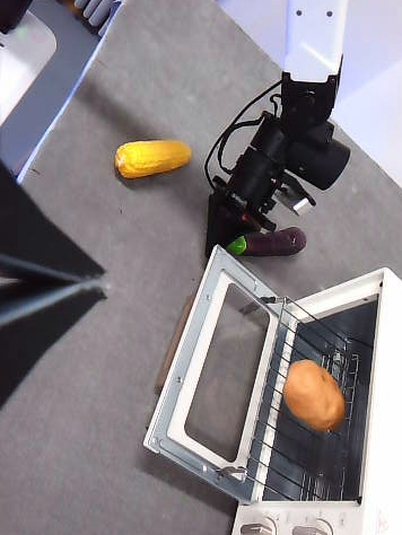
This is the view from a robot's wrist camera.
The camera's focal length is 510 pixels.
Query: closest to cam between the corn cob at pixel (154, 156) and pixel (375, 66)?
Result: The corn cob at pixel (154, 156)
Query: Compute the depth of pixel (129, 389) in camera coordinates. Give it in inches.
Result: 23.3 inches
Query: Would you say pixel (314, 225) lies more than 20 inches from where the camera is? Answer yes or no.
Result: Yes
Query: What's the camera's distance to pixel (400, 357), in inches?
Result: 23.4 inches
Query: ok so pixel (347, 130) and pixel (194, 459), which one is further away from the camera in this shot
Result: Pixel (347, 130)
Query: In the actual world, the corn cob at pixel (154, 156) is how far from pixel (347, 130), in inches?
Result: 43.7 inches
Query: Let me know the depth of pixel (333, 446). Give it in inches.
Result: 23.4 inches
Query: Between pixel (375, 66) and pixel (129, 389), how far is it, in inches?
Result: 56.1 inches
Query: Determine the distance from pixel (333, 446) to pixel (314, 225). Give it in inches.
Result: 17.8 inches
